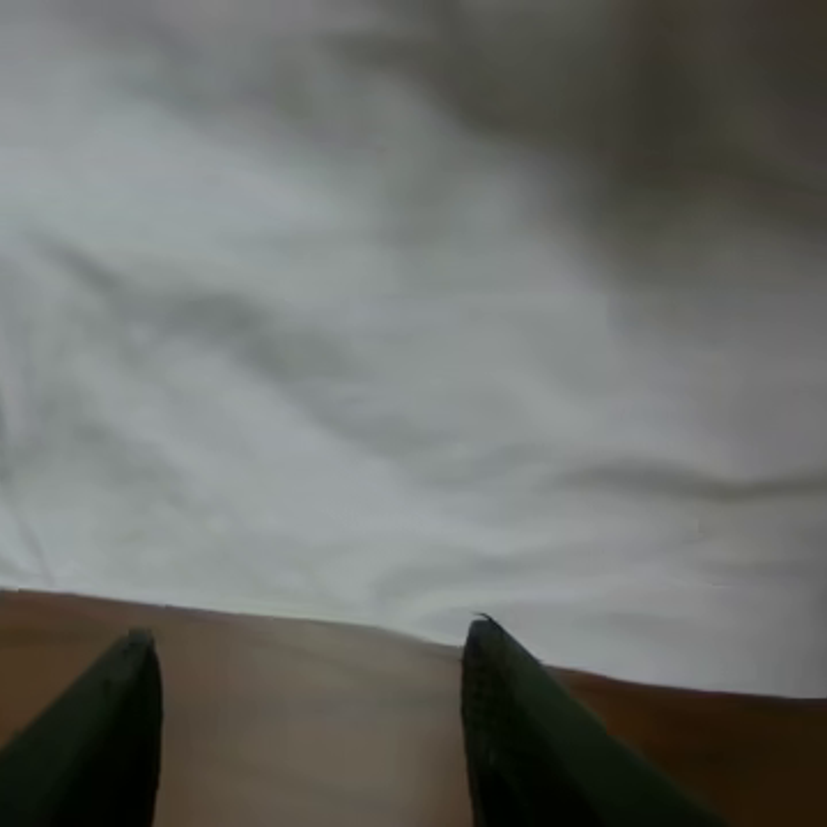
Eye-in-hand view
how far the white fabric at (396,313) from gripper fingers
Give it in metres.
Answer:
That's about 0.101 m.
